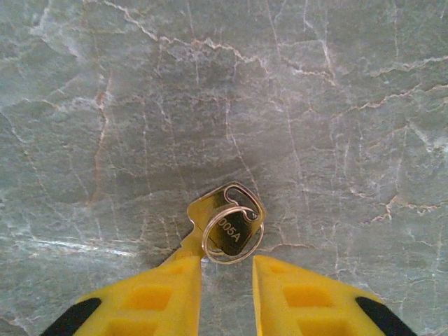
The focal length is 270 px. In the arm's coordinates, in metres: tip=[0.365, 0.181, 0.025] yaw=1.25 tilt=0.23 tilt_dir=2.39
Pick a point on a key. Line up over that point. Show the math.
Key: pixel (227, 220)
Going straight down, the gripper lands at: (226, 257)
Offset right in the image ≈ 0.001 m
Offset up in the image ≈ 0.016 m
Image right, in the arm's axes = (cos(yaw), sin(yaw)) = (cos(1.25), sin(1.25)) = (0.315, 0.949)
Image up, in the arm's axes = (-sin(yaw), cos(yaw)) = (-0.949, 0.315)
Move = offset right × image right + offset up × image up = 0.001 × (0.315, 0.949) + 0.016 × (-0.949, 0.315) = (-0.015, 0.006) m
Goal = tip + move = (0.365, 0.181) + (-0.015, 0.006) = (0.350, 0.187) m
Length of the move = √((-0.015)² + 0.006²) = 0.016 m
Lined up before the move (within 0.02 m)? 0.016 < 0.02, so yes
